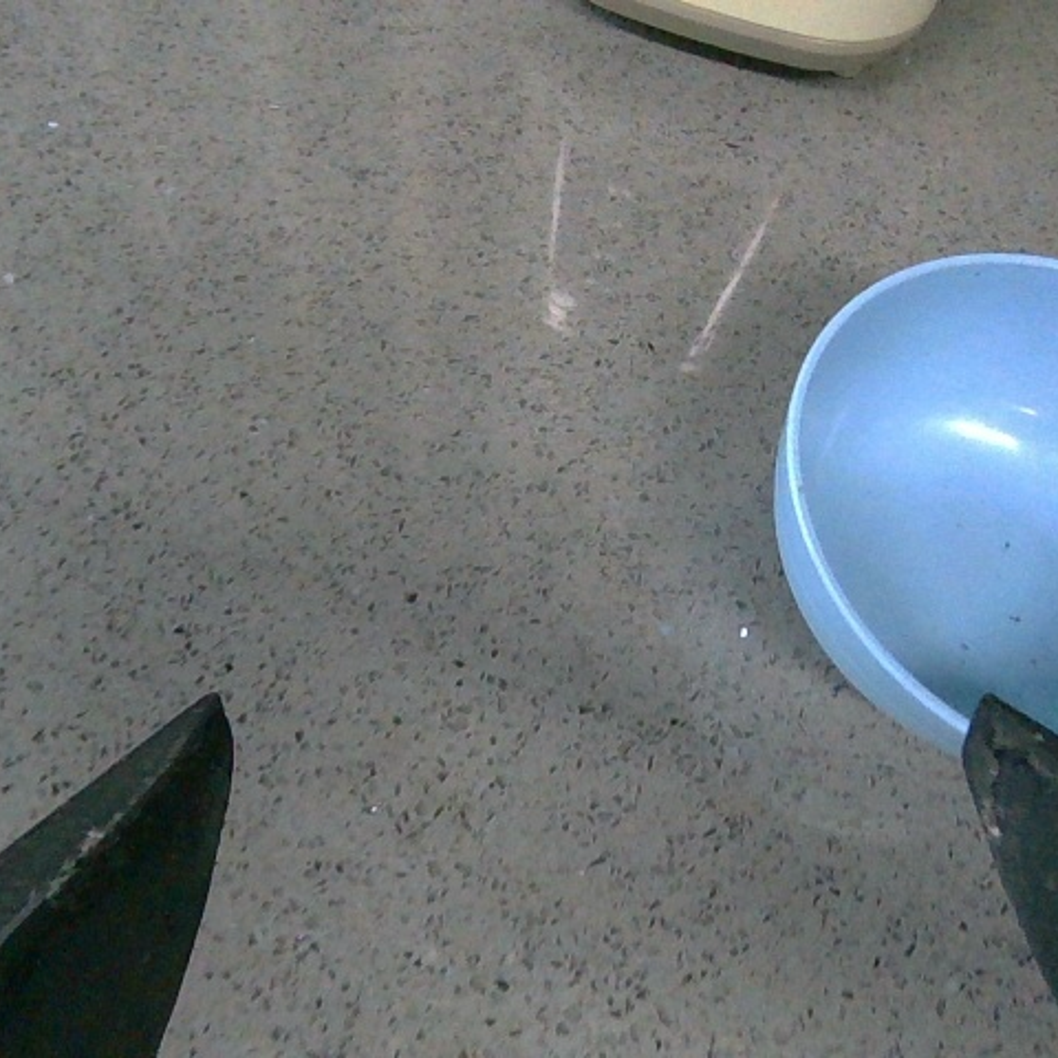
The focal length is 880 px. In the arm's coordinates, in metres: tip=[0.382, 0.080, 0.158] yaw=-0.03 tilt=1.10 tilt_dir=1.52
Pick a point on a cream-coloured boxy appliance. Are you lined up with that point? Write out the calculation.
Cream-coloured boxy appliance: at (812, 34)
Where the gripper would land, going straight down: (508, 913)
Gap right in the picture ≈ 0.100 m
Gap up in the picture ≈ 0.278 m
Picture right, in the arm's axes = (cos(yaw), sin(yaw)) = (cos(-0.03), sin(-0.03)) = (1.000, -0.030)
Picture up, in the arm's axes = (-sin(yaw), cos(yaw)) = (0.030, 1.000)
Move = gap right × picture right + gap up × picture up = 0.100 × (1.000, -0.030) + 0.278 × (0.030, 1.000) = (0.108, 0.275) m
Target = tip + move = (0.382, 0.080) + (0.108, 0.275) = (0.490, 0.355) m
Distance to move = √(0.108² + 0.275²) = 0.295 m
Lined up (within 0.02 m)? 0.295 ≥ 0.02, so no
